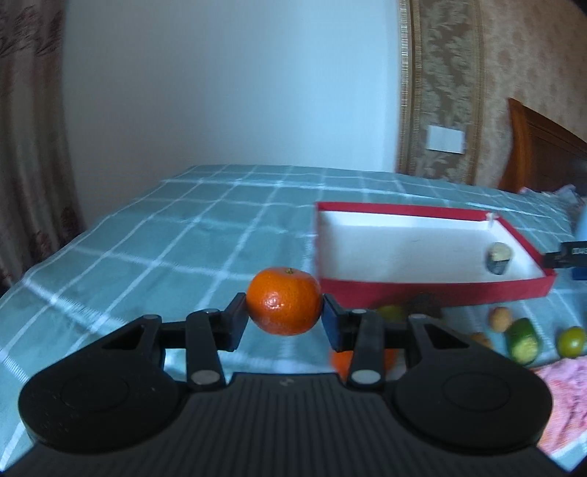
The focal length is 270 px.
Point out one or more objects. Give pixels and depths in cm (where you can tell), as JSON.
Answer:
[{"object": "pink cloth", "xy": [561, 400]}, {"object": "small brown fruit", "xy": [500, 318], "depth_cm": 18.7}, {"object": "orange mandarin", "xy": [283, 301], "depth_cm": 12.9}]

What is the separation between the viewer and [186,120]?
0.814 m

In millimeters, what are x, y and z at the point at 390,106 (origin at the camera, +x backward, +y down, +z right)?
(-824, -429, 356)

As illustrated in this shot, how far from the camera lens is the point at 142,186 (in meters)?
0.887

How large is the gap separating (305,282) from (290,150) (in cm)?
81.5

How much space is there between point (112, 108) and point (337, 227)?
884mm

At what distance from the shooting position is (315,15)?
696 mm

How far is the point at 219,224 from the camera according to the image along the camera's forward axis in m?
0.394

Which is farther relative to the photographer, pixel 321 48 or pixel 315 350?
pixel 321 48

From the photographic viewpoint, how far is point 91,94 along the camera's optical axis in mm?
707

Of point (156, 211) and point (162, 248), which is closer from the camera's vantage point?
point (162, 248)

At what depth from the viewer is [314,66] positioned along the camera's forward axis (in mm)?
779

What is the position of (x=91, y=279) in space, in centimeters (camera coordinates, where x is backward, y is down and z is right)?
(-26.2, 5.7, -23.1)

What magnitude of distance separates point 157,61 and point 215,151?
391 millimetres

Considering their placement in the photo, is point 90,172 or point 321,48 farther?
point 90,172

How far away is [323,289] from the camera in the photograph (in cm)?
23.0

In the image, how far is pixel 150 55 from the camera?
0.695 metres

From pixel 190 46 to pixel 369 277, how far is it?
88.0cm
